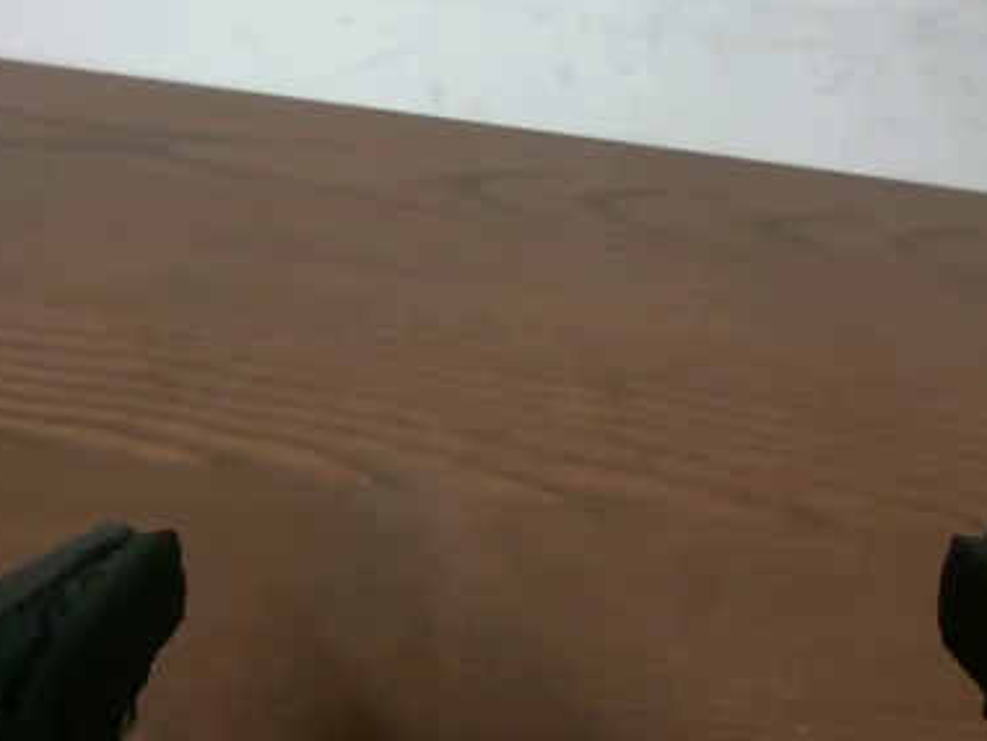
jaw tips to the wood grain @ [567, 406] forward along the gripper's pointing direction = 23 cm
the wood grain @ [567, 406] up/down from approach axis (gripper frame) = down: 14 cm
